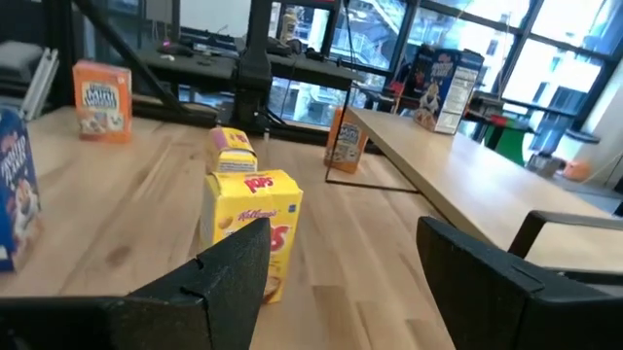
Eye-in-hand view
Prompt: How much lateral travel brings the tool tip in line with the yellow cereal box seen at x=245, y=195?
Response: Looks like 2.6 in left.

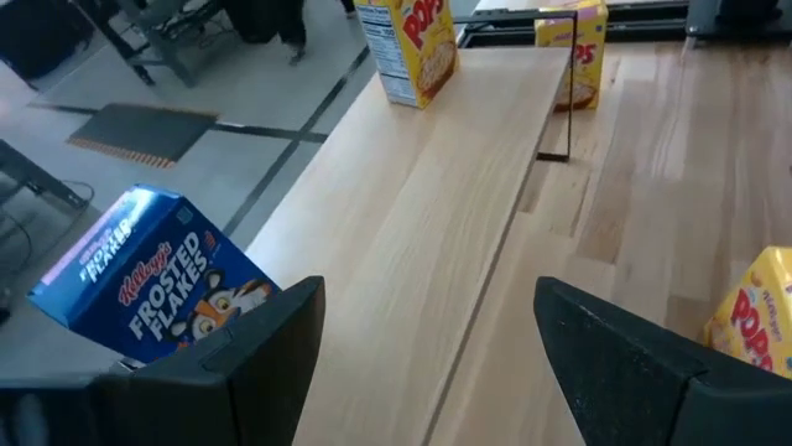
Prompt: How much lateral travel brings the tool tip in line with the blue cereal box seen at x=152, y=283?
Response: Looks like 5.0 in left.

